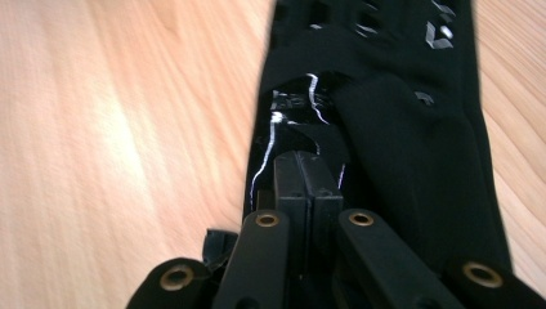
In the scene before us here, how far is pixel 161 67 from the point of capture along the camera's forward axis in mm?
143

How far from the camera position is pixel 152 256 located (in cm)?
11.1

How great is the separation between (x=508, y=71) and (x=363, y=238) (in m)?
0.14

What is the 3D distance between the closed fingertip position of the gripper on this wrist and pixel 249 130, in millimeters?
30

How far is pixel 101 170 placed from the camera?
0.409 feet

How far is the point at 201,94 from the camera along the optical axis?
137 millimetres

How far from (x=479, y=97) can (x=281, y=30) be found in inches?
4.04

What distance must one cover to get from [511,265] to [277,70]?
11.7cm

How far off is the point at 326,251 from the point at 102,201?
9.8 cm

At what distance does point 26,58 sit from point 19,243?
0.324 ft

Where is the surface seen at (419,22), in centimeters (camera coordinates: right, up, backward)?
(7.2, 6.4, -13.6)

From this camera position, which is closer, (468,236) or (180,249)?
(468,236)

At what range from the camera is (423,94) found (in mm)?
114

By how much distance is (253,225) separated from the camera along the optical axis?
0.07 m

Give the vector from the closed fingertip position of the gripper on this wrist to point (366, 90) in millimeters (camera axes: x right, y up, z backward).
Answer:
(30, 33, -4)

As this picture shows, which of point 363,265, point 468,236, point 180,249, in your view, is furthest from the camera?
point 180,249

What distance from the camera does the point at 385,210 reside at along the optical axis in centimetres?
9.4

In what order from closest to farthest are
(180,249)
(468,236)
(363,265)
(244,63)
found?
(363,265) < (468,236) < (180,249) < (244,63)

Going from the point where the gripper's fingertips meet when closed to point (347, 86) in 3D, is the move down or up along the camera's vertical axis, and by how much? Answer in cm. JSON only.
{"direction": "up", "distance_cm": 3.5}

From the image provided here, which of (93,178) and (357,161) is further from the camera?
(93,178)

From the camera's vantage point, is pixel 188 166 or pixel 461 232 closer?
pixel 461 232

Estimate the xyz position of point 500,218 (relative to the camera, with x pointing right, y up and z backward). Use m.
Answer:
(0.088, -0.025, -0.107)

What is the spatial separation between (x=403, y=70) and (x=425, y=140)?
0.04m

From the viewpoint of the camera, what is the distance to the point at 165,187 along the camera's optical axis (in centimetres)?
12.1

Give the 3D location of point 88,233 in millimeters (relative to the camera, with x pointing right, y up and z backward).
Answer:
(-76, -33, -115)

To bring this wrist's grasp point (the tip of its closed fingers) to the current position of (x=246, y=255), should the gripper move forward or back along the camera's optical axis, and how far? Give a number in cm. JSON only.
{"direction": "back", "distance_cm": 5.7}

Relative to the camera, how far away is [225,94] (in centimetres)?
13.7
